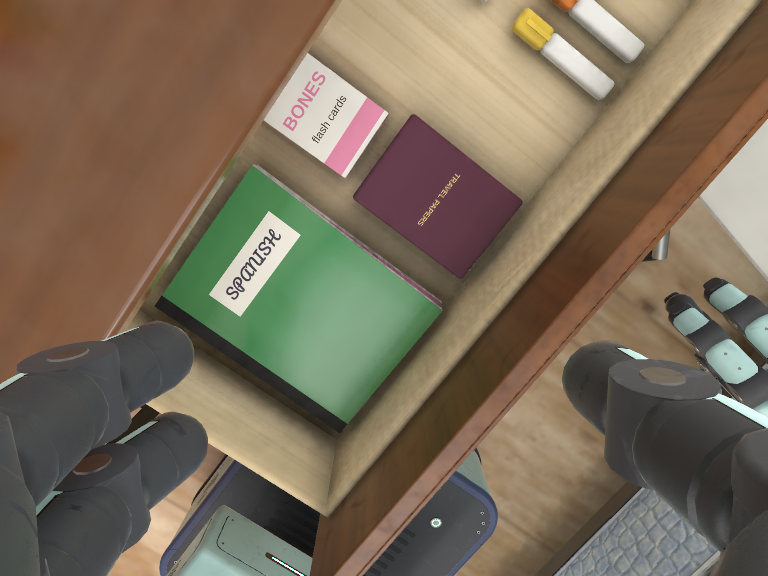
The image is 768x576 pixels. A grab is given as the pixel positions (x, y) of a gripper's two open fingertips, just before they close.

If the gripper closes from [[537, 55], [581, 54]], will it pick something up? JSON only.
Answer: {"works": false, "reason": "too_narrow"}

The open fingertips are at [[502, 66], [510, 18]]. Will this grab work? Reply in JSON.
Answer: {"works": false, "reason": "slips"}

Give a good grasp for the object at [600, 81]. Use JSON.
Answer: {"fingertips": [[547, 76], [575, 38]]}

